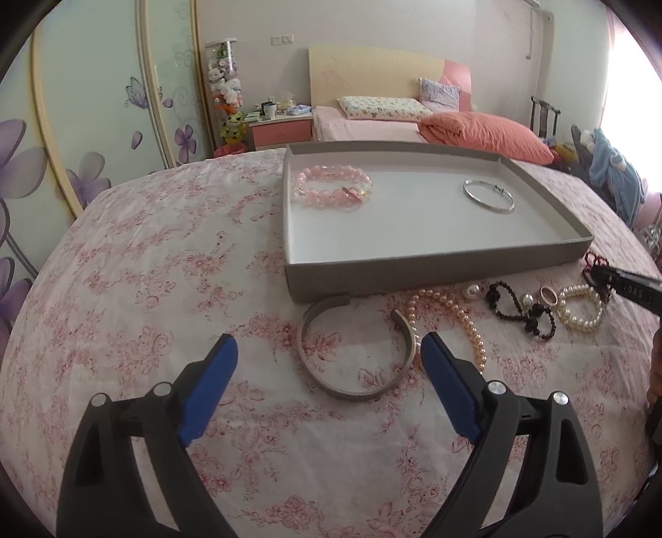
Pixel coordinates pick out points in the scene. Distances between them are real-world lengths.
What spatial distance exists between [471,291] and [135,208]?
0.391 metres

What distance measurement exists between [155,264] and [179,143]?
1.558 m

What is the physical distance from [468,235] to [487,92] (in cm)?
277.0

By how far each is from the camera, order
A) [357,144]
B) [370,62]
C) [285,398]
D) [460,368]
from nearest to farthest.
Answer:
[460,368] < [285,398] < [357,144] < [370,62]

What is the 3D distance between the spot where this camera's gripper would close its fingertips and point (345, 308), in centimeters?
3.2

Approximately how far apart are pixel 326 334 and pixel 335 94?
2.122m

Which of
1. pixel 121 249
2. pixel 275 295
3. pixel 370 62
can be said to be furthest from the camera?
pixel 370 62

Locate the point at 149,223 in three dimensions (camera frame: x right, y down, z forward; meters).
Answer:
(-0.207, -0.054, 0.235)

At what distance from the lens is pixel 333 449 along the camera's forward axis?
10.1 cm

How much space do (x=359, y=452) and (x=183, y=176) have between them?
15.35 inches

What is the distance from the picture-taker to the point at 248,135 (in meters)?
1.710

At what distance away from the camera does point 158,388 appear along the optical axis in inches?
2.42

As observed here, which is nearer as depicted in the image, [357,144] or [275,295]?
[275,295]

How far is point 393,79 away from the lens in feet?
5.339

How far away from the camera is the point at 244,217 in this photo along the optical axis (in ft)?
0.755

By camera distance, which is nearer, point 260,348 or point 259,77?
point 260,348

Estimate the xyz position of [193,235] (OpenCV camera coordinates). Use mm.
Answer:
(-129, -33, 214)

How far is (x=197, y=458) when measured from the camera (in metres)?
0.091

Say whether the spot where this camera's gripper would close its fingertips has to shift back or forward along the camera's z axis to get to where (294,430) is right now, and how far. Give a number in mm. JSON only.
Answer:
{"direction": "back", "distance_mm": 23}

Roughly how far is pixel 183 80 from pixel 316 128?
3.447ft

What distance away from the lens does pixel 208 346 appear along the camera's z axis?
0.138 m

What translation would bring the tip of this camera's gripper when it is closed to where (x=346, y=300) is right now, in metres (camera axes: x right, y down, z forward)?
(0.011, -0.016, 0.029)

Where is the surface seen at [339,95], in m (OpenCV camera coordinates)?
(0.073, -1.409, 1.704)

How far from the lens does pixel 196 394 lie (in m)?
0.067

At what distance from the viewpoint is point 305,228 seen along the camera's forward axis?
0.212 metres

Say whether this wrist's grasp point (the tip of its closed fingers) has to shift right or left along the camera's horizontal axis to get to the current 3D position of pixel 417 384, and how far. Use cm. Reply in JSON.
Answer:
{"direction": "right", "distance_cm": 4.8}

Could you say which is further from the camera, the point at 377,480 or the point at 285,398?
the point at 285,398
